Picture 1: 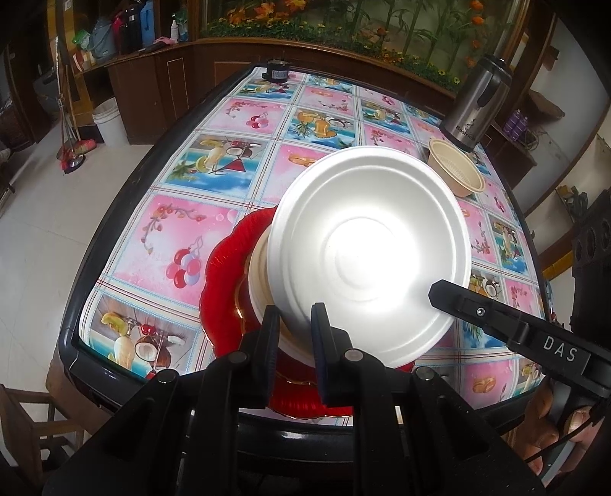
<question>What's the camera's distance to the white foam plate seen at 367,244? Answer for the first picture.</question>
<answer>0.159 m</answer>
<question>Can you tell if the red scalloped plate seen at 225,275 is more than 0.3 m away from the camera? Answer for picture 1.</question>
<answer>no</answer>
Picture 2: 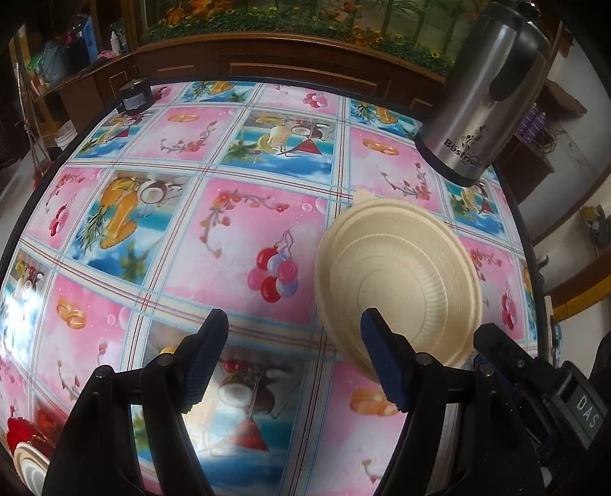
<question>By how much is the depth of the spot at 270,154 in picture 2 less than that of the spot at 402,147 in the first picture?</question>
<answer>0.158 m</answer>
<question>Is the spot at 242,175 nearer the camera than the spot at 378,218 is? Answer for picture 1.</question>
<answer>no</answer>
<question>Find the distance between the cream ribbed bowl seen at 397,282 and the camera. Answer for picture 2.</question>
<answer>0.193 m</answer>
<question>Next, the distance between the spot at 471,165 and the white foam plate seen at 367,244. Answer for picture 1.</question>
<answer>0.436 m</answer>
